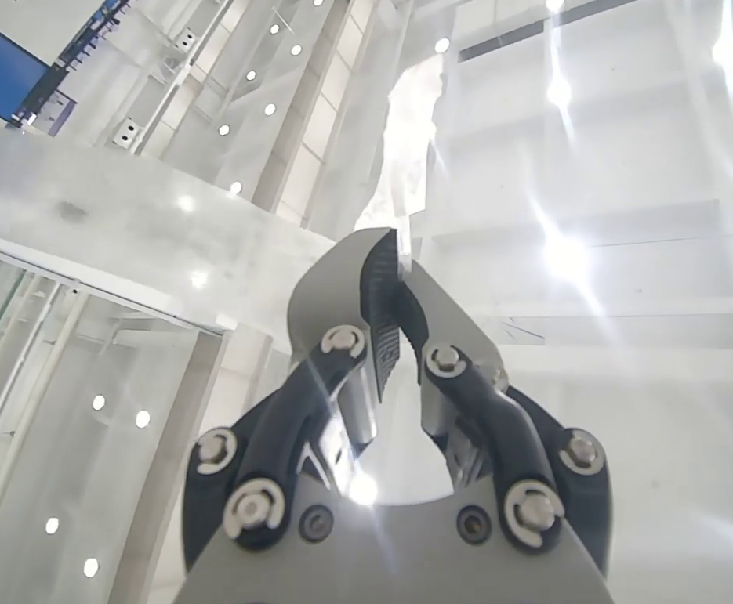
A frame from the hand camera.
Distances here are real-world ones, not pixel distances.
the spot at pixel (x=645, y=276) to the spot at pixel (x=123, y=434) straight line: 7.12 metres
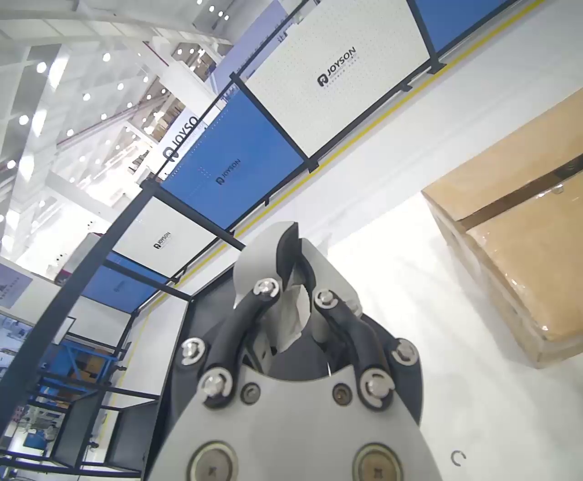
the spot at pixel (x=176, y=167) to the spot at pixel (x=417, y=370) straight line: 2.81 metres
